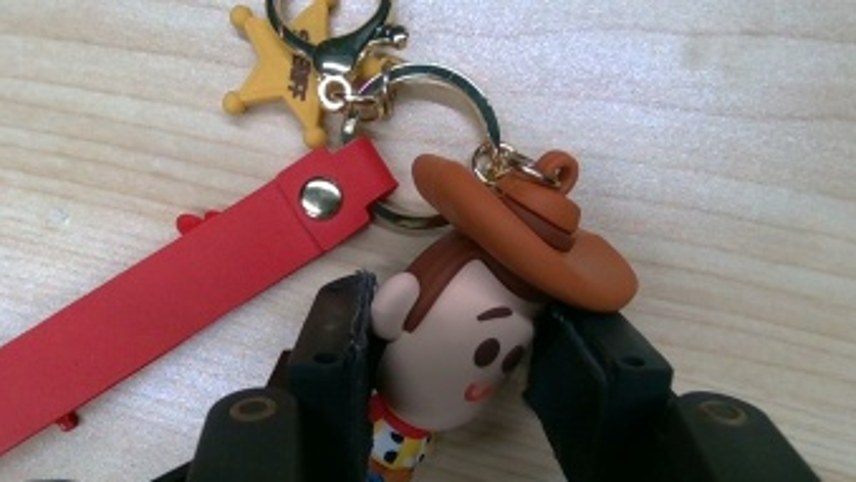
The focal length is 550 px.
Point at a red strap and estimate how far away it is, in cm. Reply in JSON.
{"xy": [127, 321], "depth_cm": 10.0}
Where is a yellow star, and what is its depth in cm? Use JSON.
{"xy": [284, 79], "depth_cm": 10.2}
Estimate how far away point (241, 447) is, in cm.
6.2
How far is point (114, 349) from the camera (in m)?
0.100
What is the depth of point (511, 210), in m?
0.077
